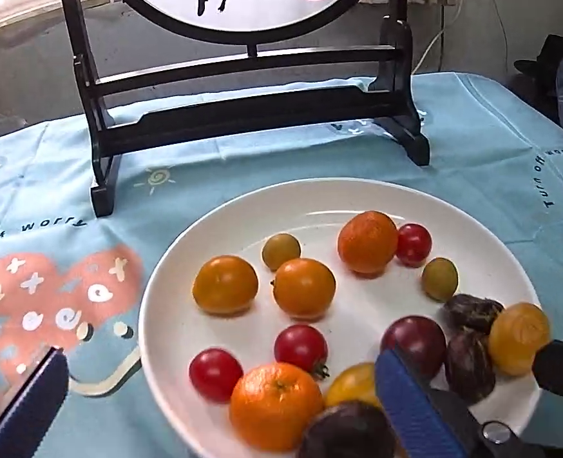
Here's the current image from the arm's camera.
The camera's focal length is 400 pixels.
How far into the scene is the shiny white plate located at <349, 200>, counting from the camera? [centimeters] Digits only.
32.7
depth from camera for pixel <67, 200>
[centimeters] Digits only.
36.9
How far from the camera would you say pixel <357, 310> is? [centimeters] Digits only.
26.0
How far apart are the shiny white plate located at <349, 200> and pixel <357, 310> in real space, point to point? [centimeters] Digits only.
10.3
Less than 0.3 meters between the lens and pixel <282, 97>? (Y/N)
N.
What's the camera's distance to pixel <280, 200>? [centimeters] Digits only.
32.0
